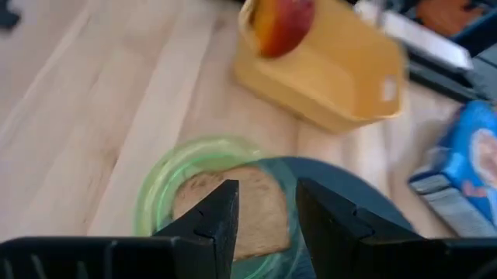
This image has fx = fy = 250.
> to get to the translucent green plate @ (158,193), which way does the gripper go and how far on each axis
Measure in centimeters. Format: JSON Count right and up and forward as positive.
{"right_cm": -8.9, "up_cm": -6.6, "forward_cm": 9.7}
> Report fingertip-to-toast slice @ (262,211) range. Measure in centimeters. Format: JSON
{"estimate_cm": 13.9}
